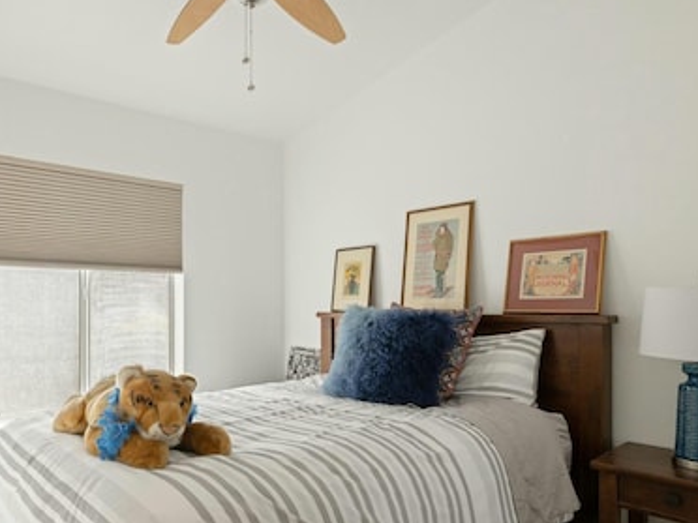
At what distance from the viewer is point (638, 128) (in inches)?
97.6

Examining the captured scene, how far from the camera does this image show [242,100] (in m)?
3.43

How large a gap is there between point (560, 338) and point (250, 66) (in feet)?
6.72

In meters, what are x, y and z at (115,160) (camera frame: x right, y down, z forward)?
(-1.42, -0.61, 3.16)

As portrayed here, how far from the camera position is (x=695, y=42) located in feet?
7.79

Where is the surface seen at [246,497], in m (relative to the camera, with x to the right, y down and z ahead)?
(-0.24, 0.56, 1.20)

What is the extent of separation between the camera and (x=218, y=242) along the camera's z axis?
144 inches

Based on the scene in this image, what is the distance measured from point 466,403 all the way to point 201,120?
248 centimetres

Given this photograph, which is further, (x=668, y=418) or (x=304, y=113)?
(x=304, y=113)

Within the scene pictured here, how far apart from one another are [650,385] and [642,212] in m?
0.72

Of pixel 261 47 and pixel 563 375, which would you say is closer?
pixel 563 375

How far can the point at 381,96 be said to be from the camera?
137 inches

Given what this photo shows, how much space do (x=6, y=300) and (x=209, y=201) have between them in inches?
55.7

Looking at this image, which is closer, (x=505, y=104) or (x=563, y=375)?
(x=563, y=375)

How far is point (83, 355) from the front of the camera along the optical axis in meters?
3.01

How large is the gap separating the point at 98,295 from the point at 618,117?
2857mm

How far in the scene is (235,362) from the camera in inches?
144

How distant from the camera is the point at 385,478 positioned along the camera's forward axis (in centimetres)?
149

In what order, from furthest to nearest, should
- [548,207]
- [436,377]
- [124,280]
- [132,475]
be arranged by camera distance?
[124,280] → [548,207] → [436,377] → [132,475]

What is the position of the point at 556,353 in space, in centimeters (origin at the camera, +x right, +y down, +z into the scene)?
(91, 42, 251)

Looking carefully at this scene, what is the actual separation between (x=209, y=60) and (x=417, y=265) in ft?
5.29

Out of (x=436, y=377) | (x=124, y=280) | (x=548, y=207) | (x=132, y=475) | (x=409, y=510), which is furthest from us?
(x=124, y=280)

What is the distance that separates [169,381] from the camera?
1463 millimetres
